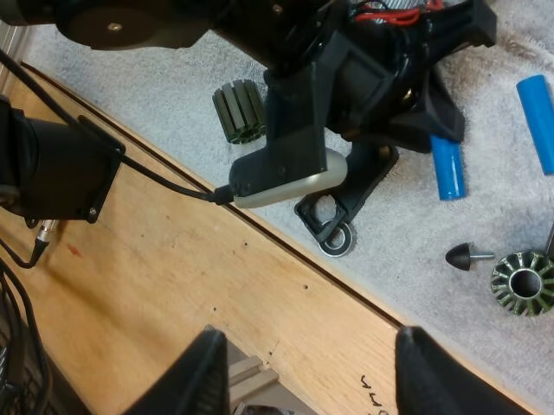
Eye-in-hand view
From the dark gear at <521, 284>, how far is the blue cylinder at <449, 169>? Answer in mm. 92 mm
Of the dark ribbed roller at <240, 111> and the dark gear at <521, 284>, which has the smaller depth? the dark gear
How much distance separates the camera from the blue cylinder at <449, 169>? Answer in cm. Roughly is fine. 37 cm
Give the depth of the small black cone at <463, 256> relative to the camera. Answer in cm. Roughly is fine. 36 cm
